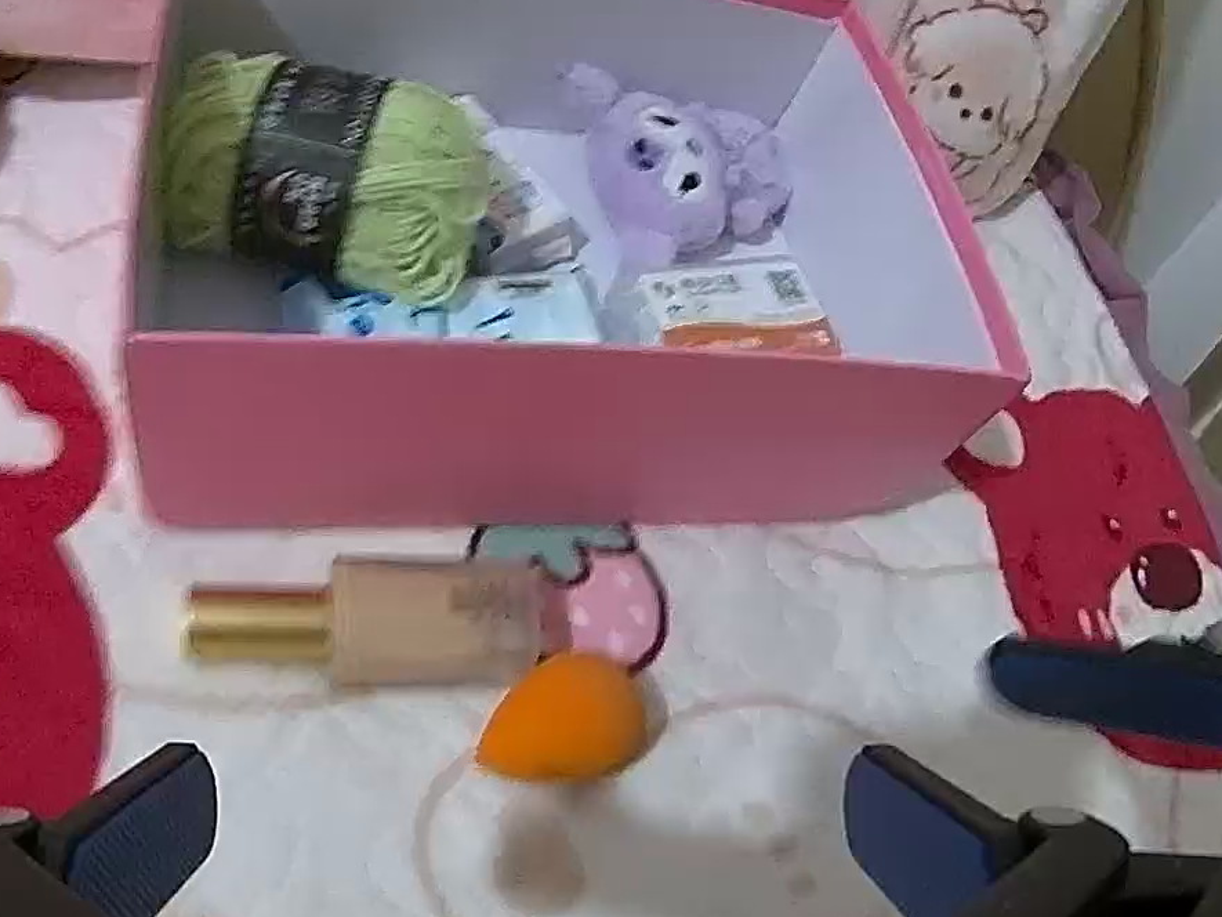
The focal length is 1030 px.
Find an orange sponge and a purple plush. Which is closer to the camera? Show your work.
Orange sponge: at (561, 718), depth ≈ 30.5 cm
Purple plush: at (684, 169), depth ≈ 41.6 cm
Compare the depths: 30.5 < 41.6
Answer: orange sponge
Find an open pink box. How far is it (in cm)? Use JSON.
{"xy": [580, 479], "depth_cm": 33.5}
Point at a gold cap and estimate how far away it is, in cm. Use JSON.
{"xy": [260, 623], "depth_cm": 30.5}
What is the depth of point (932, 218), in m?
0.360
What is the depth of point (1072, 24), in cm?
43.2
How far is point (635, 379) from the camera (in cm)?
28.2
